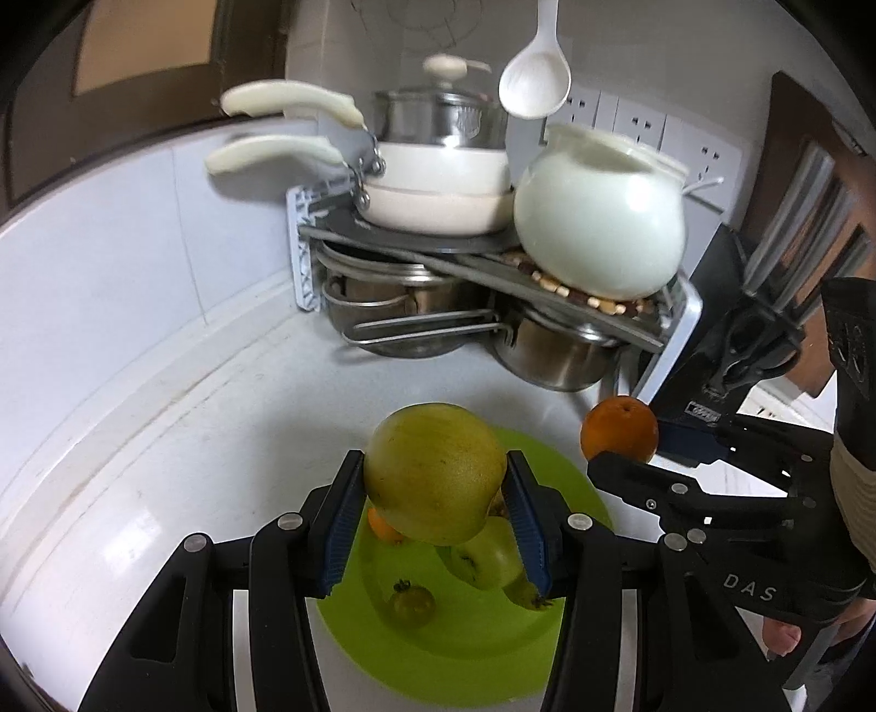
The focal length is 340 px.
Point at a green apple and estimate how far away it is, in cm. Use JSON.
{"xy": [488, 562], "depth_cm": 17.3}
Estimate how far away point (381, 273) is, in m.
0.286
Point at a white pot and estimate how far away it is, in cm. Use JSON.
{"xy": [597, 204], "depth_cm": 18.9}
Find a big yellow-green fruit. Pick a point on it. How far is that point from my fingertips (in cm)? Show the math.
Where the fingertips would meet: pixel (434, 459), depth ≈ 13.1 cm
Big yellow-green fruit: pixel (433, 460), depth ≈ 9.7 cm
Forward = object depth - fingertip depth = 9.7 - 13.1 = -3.4 cm
Right of the fingertips ≈ 0.0 cm
Down from the fingertips ≈ -0.9 cm
Straight-line distance = sqrt(forward^2 + right^2 + down^2) = sqrt((-3.4)^2 + 0.0^2 + (-0.9)^2) = 3.5 cm
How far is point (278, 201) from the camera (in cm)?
31.8
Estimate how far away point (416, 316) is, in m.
0.307
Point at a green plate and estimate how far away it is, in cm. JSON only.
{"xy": [485, 648], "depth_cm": 15.8}
